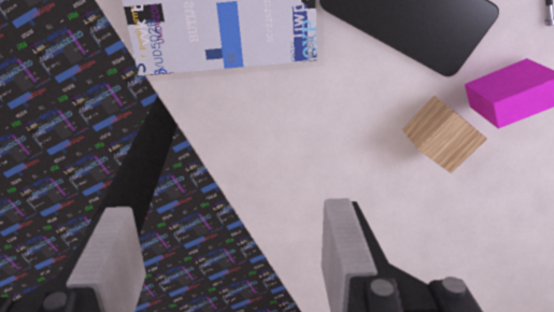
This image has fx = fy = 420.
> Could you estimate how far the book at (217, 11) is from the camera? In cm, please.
37.3 cm.
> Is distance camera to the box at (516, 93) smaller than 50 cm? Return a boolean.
True
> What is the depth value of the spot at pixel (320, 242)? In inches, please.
20.7 in.
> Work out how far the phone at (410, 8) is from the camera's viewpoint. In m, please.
0.392 m.
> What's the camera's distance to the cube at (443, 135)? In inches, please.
16.2 in.
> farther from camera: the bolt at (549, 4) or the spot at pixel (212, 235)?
The spot at pixel (212, 235).
